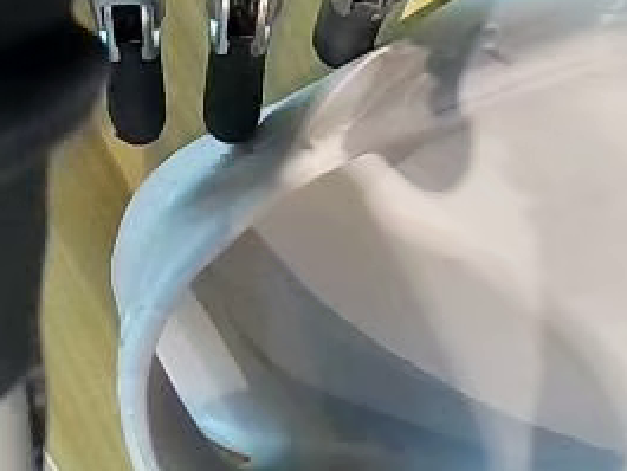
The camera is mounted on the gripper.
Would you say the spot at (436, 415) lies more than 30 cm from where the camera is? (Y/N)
N
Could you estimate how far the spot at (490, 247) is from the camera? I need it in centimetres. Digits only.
16
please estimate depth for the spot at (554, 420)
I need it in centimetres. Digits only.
17
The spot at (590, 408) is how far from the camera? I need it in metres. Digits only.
0.17
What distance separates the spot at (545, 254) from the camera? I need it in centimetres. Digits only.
16
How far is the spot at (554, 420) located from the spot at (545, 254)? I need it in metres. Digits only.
0.04
